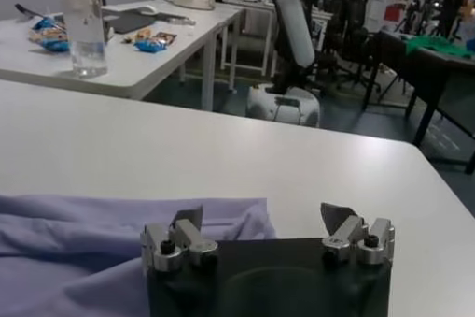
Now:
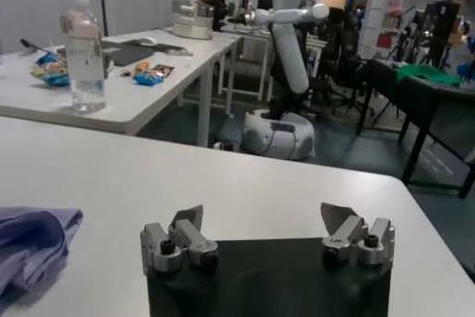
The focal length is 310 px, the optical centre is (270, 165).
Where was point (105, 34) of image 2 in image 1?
[104, 2]
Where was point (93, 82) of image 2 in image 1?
[94, 47]
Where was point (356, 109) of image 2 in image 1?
[361, 85]
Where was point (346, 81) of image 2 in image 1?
[352, 56]
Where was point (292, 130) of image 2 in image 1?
[297, 105]
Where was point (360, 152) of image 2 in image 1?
[366, 128]
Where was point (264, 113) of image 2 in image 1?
[268, 88]
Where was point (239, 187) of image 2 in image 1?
[249, 150]
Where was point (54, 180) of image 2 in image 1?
[57, 141]
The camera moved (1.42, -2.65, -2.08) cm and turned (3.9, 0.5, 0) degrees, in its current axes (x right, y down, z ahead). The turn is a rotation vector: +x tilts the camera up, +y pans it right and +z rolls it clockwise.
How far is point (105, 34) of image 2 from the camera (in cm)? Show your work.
In image 1: (104, 2)
Lens distortion: small
Corrected for the turn = (104, 2) rotated by (-3.9, -0.5, 0) degrees = (106, 27)
Parallax in y = 27 - 34 = -7 px, too small to triangulate
Estimated depth ≈ 283.7 cm
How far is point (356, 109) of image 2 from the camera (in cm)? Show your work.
In image 1: (361, 85)
Lens distortion: small
Corrected for the turn = (361, 85) rotated by (-3.9, -0.5, 0) degrees = (357, 107)
Parallax in y = 107 - 109 = -2 px, too small to triangulate
Estimated depth ≈ 399.3 cm
